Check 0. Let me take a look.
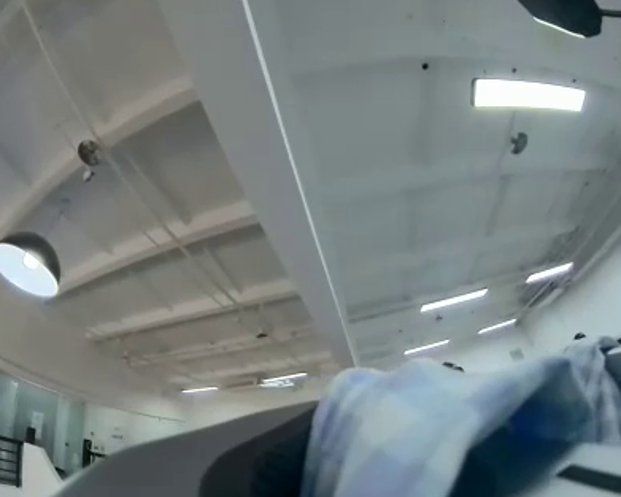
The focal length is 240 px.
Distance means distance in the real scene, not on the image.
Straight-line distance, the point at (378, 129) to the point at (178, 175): 2.18 m.
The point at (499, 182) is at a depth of 2.84 m.
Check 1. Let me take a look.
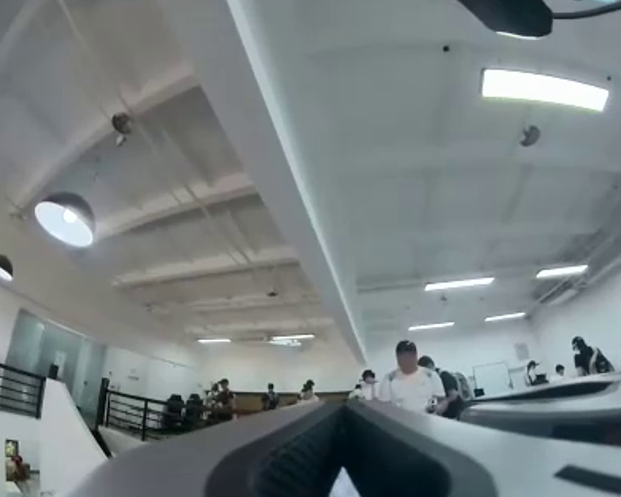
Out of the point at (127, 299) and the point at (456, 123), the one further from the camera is the point at (127, 299).
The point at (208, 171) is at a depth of 3.09 m.
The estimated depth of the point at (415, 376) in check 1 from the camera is 1.72 m.
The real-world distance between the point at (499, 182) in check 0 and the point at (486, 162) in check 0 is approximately 0.50 m.
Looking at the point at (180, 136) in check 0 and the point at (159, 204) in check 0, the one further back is the point at (159, 204) in check 0.
